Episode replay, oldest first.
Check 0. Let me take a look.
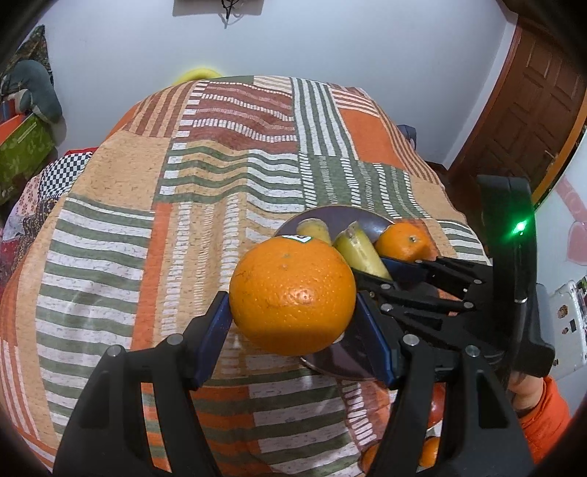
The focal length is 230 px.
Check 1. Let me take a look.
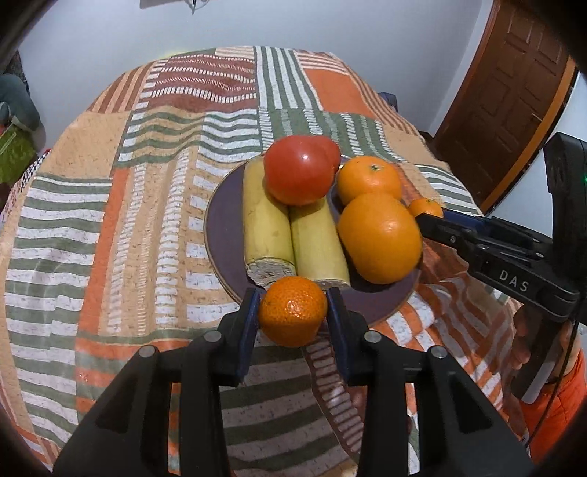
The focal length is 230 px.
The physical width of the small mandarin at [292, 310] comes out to 3.2 centimetres.
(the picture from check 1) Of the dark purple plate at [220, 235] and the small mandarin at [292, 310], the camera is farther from the dark purple plate.
